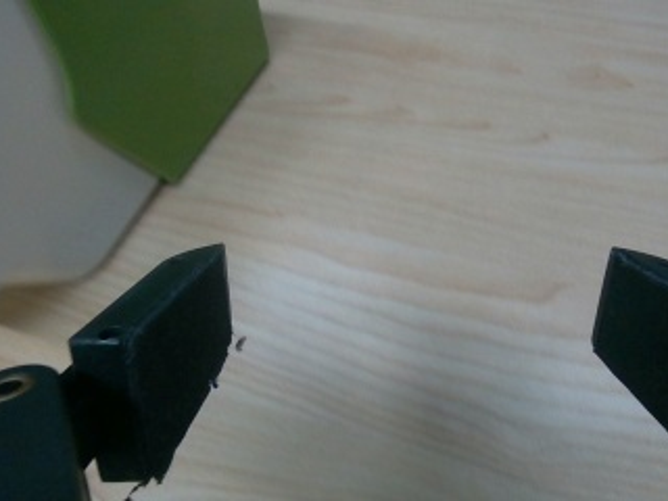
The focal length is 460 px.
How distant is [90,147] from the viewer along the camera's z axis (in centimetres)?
19.2

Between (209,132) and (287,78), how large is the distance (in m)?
0.068

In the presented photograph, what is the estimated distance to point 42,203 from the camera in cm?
17.8

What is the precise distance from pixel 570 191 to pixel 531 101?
0.237ft

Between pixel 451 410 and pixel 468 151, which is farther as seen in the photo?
pixel 468 151

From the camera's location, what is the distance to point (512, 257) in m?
0.201

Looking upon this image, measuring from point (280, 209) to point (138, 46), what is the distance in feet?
0.301

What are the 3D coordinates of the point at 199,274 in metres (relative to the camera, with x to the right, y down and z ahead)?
(-0.023, 0.004, 0.080)

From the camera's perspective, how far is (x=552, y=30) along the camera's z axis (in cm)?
30.3

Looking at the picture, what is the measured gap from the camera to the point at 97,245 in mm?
212

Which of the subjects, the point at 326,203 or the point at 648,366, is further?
the point at 326,203

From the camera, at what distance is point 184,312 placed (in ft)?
0.249

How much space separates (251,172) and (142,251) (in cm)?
6.7

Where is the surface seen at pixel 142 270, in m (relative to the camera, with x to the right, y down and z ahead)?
(-0.087, 0.009, 0.215)

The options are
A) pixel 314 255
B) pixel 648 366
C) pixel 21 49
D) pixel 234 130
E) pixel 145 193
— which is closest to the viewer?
pixel 648 366

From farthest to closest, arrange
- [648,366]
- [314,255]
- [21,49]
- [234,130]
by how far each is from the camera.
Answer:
[234,130], [314,255], [21,49], [648,366]

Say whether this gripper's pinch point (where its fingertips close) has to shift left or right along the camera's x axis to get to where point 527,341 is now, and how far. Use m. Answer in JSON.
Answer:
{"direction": "right", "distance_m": 0.061}

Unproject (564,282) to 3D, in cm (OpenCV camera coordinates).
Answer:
(10.1, 1.4, 19.1)

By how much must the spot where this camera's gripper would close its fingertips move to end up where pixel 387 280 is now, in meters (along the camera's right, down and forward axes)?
(0.007, 0.007, 0.088)

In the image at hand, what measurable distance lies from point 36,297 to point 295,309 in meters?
0.117

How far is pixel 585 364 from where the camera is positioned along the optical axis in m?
0.170

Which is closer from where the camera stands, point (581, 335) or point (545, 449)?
point (545, 449)

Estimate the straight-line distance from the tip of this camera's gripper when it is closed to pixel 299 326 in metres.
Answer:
0.089

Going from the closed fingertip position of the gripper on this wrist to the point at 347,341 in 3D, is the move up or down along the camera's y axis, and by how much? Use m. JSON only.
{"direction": "down", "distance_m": 0.030}

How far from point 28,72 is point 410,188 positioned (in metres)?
0.160

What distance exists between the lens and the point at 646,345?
7.4cm

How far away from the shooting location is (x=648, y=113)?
9.75 inches
